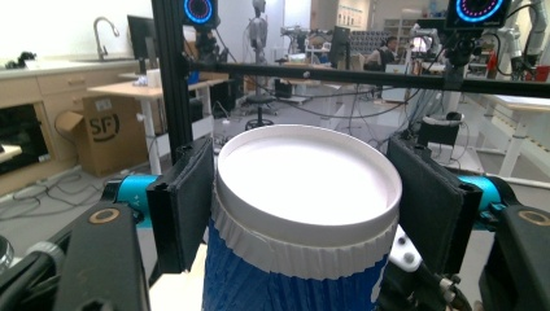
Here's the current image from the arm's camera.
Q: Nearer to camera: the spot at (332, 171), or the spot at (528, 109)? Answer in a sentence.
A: The spot at (332, 171) is the nearer one.
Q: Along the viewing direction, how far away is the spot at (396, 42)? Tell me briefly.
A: 4.20 meters from the camera.
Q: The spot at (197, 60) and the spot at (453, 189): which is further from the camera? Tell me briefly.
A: The spot at (197, 60), by depth.
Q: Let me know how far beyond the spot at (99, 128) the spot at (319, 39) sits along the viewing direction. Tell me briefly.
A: Something like 1.88 meters.
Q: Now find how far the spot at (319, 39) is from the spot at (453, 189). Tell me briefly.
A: About 4.33 meters.
